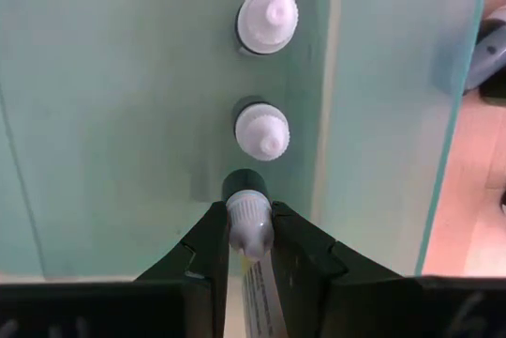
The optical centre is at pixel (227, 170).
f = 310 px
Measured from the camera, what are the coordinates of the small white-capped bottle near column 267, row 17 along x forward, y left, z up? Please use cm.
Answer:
(8.2, -1.2, 4.0)
